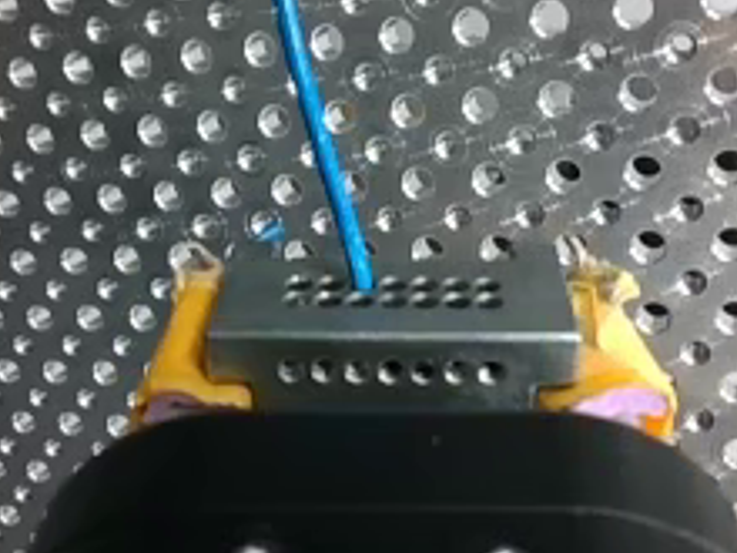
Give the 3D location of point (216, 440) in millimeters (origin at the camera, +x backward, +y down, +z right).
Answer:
(-88, 14, -13)

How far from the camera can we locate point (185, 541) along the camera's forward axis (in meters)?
0.077

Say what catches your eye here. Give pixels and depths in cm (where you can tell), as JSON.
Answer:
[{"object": "blue cable", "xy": [303, 68]}, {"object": "grey connector", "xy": [390, 330], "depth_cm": 11.3}]

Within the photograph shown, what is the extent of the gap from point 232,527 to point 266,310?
4.2 cm

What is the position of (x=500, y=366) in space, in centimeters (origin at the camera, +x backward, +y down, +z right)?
(-11.4, 1.0, 1.5)

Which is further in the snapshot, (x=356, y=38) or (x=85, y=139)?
(x=85, y=139)

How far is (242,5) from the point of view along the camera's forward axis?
271 mm

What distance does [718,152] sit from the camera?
9.57 inches

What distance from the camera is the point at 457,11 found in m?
0.252

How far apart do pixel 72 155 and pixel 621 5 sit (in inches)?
6.72

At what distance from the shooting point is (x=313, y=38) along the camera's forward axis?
0.268 meters

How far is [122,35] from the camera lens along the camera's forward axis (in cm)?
28.8

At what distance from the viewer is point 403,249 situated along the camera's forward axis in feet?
0.930

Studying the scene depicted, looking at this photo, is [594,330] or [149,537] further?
[594,330]

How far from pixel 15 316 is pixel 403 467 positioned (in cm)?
28.7

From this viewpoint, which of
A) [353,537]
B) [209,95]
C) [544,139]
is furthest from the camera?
[209,95]

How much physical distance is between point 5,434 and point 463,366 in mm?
294

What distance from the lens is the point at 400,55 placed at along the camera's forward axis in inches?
10.29
